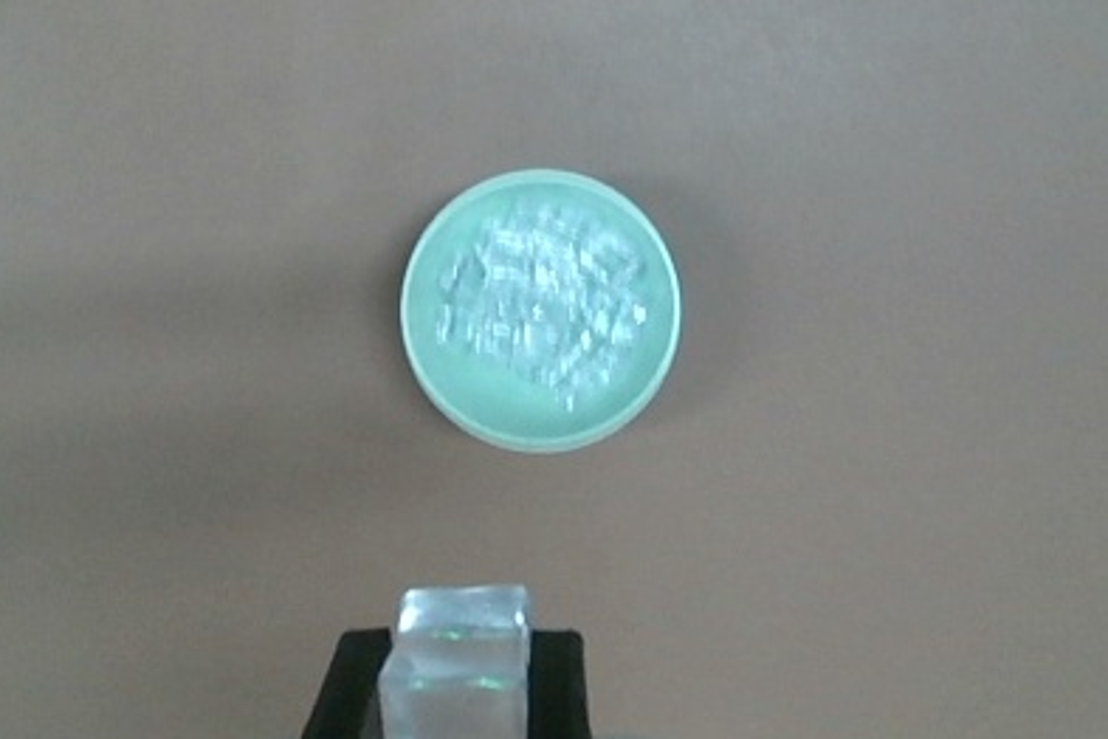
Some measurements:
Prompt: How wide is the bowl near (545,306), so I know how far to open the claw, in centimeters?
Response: 13.9 cm

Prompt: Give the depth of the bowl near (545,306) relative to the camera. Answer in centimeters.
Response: 55.6 cm

